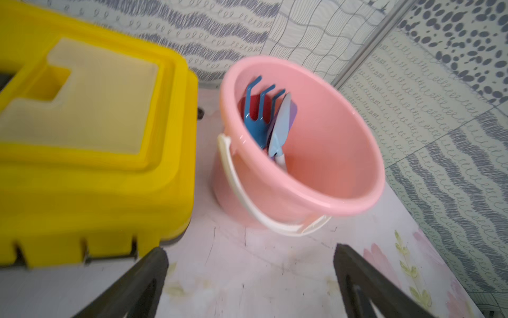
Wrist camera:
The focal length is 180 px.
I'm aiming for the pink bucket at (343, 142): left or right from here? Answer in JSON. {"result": "right"}
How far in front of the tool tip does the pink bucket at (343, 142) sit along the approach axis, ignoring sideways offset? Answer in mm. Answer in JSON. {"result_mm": 185}
